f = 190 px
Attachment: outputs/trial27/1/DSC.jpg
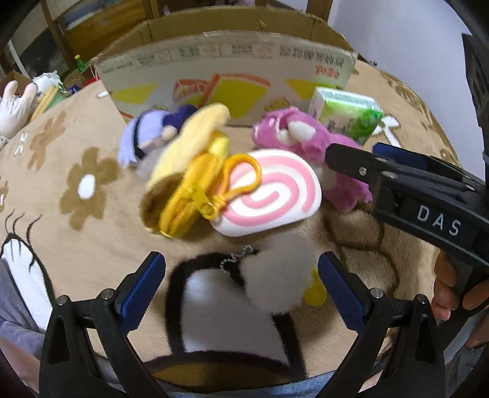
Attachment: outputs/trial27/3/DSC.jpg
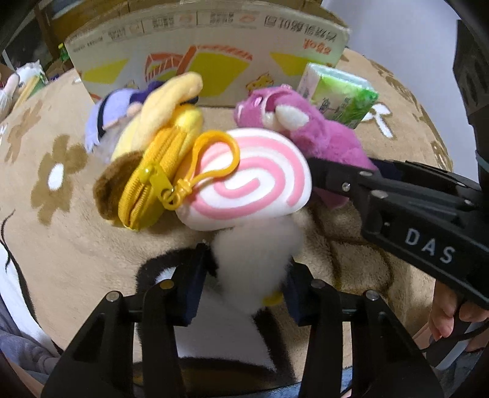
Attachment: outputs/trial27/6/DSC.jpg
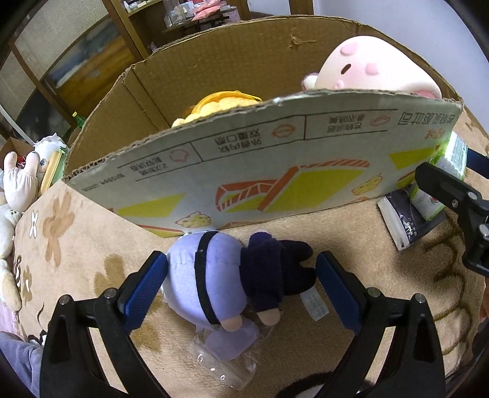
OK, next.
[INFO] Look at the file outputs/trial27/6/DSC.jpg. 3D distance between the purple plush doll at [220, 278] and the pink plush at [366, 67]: 0.13 metres
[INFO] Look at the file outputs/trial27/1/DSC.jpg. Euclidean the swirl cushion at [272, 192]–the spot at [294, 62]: 0.11 metres
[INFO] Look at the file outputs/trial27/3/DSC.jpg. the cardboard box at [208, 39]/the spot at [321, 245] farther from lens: the spot at [321, 245]
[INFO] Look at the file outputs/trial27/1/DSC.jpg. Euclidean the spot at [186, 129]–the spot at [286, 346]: 0.19 metres
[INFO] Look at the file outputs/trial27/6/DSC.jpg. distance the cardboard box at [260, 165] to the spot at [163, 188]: 0.05 metres
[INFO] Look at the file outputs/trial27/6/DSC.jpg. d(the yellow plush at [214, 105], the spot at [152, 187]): 0.07 metres
